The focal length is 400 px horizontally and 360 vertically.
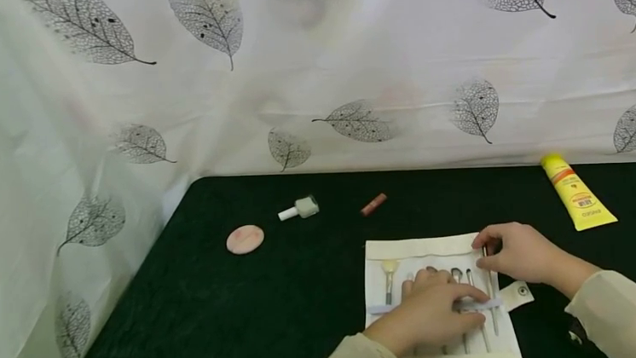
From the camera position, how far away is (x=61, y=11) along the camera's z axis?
55.1 centimetres

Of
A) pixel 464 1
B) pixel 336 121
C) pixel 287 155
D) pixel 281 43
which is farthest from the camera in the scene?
pixel 287 155

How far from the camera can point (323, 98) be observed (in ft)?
2.079

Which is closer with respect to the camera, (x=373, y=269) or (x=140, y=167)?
(x=373, y=269)

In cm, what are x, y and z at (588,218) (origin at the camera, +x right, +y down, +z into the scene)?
(40.5, 6.9, 57.0)

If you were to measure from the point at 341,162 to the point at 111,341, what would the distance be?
434 mm

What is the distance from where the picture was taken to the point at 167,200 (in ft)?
2.729

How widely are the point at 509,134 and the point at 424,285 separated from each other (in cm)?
29.8

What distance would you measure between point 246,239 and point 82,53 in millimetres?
385

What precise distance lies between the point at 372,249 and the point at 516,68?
0.371 m

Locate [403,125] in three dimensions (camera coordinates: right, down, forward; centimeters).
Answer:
(14.0, -9.7, 64.8)

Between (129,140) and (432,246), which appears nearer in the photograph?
(432,246)

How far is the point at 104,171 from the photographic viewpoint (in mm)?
686

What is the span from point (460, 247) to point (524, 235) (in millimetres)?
127

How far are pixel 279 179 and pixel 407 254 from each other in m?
0.306

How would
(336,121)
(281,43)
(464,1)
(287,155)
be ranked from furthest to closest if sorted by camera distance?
(287,155)
(336,121)
(281,43)
(464,1)

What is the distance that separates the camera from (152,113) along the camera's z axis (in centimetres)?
69.0

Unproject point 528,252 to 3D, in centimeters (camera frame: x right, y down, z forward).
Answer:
(25.4, 10.0, 47.4)

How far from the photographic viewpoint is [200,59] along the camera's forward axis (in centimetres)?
63.2

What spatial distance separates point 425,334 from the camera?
1.490 ft

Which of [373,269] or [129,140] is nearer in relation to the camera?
[373,269]

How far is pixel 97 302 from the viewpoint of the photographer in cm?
63.1

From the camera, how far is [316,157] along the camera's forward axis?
0.739 meters
